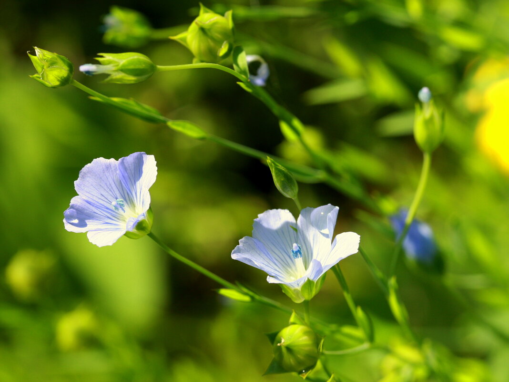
width across the white flower with blue veins near (297, 248)	1.8 centimeters
the white flower with blue veins near (297, 248) observed depth	11.3 centimeters
